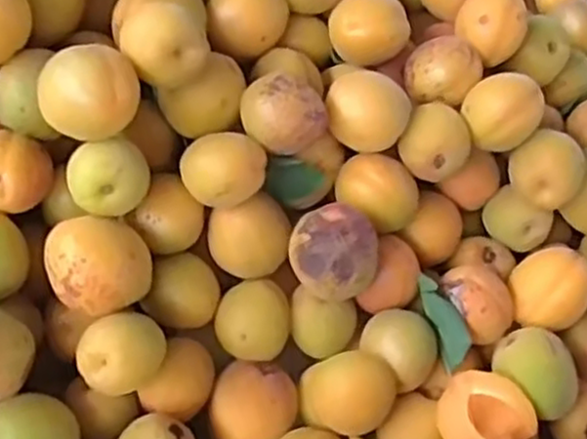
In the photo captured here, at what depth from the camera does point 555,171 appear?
388 mm

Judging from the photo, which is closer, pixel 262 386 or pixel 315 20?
pixel 262 386

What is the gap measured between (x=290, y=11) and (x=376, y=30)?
0.050m

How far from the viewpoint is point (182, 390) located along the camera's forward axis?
372 mm

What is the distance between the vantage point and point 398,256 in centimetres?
38.7

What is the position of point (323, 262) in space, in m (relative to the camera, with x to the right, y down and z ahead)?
(0.014, 0.021, 0.356)

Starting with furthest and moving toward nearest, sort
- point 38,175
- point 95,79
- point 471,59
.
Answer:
point 471,59 → point 38,175 → point 95,79

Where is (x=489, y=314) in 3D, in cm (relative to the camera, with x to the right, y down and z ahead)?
(9.9, 4.8, 37.5)

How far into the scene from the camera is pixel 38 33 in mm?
368

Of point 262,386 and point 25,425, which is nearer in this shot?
point 25,425

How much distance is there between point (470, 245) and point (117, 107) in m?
0.210

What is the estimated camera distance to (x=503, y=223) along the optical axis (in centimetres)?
42.9

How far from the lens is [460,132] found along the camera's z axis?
0.393 m

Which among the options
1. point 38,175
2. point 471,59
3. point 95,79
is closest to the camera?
point 95,79

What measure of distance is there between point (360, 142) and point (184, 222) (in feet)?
0.321

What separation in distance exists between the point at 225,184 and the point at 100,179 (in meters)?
0.057

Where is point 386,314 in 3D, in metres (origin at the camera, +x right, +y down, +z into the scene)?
(0.048, 0.049, 0.385)

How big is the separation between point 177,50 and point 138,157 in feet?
0.180

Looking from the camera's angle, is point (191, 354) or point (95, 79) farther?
point (191, 354)

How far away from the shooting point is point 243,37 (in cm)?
39.5

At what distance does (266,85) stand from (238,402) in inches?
6.19

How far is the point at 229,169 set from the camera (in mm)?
353

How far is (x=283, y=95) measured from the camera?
357mm
